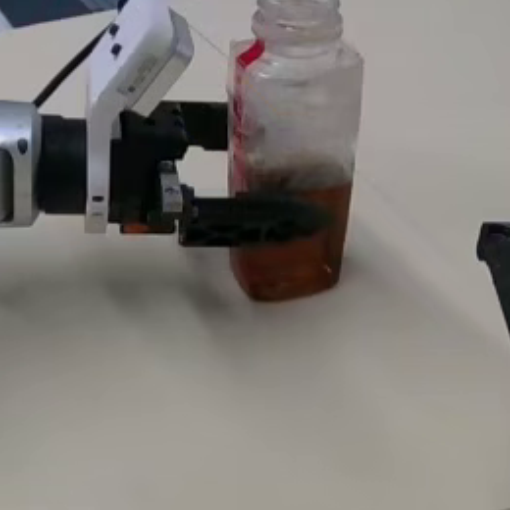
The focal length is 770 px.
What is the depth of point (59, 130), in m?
0.35
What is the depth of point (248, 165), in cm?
35.3
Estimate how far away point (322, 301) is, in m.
0.39
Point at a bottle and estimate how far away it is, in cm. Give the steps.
Pixel: (297, 79)
Endpoints: (230, 141), (356, 141)
Size in the image = 356 - 230 = 126 px
Actual size ≈ 5.7 cm
Depth = focal length · actual size / size in the image = 770 · 5.7 / 126 = 34.8 cm
